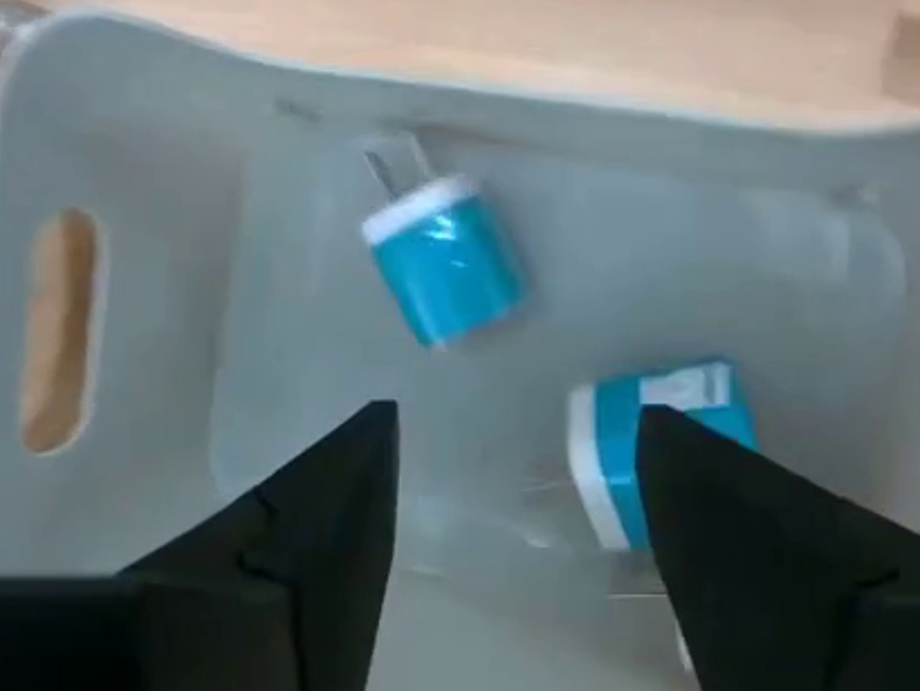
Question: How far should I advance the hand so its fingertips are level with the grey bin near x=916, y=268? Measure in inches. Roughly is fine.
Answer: about 2 in

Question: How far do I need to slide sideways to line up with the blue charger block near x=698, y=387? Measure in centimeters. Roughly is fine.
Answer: right 4 cm

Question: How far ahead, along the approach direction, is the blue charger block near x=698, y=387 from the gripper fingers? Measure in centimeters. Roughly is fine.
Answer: about 5 cm

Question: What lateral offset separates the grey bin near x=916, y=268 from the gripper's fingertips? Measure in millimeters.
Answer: right 93 mm

